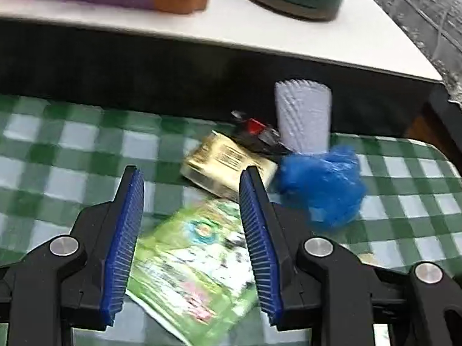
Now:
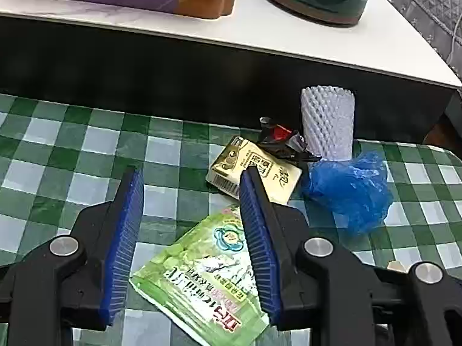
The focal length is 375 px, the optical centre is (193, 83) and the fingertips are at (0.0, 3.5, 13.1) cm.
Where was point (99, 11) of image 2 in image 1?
[77, 9]
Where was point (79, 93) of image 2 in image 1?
[58, 89]
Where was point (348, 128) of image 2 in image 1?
[322, 122]
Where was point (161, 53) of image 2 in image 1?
[137, 49]
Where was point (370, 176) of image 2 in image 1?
[341, 169]
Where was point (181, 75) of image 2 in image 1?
[156, 71]
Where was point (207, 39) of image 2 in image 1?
[182, 36]
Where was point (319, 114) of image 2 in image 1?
[293, 108]
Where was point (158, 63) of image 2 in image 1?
[134, 59]
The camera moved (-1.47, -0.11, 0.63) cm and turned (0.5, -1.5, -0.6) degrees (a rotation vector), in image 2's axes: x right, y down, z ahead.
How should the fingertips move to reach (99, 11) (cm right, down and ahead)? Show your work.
In image 1: (77, 9)
Lens distortion: too large to triangulate
Depth by eye: about 34.0 cm
Right of the camera: about -8.8 cm
Down from the camera: about -6.7 cm
From the fingertips = (right, down, depth) - fingertips = (-8.8, -6.7, 34.0) - (0.0, 3.5, 13.1) = (-8.8, -10.2, 20.9) cm
If I closed now, would that point be between the fingertips? no
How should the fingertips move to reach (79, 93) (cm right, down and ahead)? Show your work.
In image 1: (58, 89)
Lens distortion: too large to triangulate
Depth by eye: about 36.8 cm
Right of the camera: about -11.5 cm
Down from the camera: about 1.0 cm
From the fingertips = (right, down, depth) - fingertips = (-11.5, 1.0, 36.8) - (0.0, 3.5, 13.1) = (-11.5, -2.5, 23.7) cm
If I closed now, would that point be between the fingertips? no
